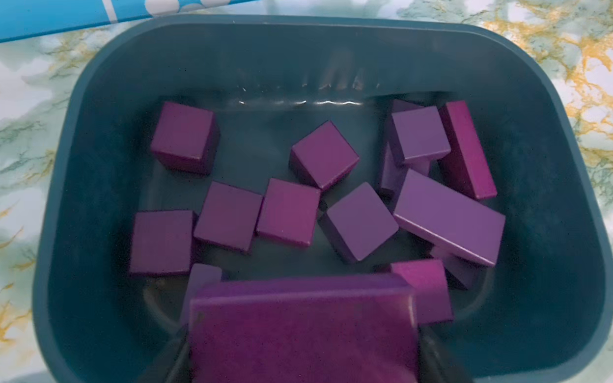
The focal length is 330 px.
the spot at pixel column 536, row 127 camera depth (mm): 186
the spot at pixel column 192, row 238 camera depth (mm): 172
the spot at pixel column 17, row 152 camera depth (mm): 195
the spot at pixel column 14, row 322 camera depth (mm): 177
